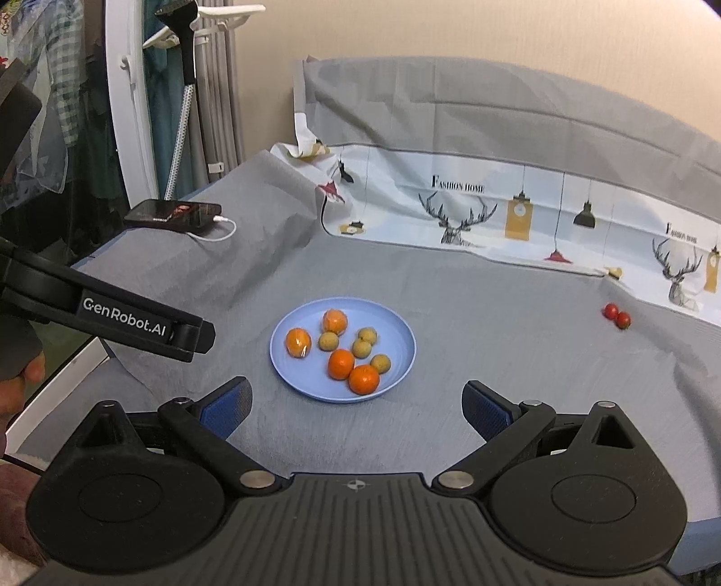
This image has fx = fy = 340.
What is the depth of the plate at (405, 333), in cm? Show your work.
Real size ~ 19.7 cm
Opposite edges: (269, 350), (416, 350)
Size in the image = 416 - 269 = 147 px
Distance = focal length * real size / size in the image = 340 * 19.7 / 147 = 45.6 cm
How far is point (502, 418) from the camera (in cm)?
9.4
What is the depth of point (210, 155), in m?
0.892
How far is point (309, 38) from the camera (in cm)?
79.9
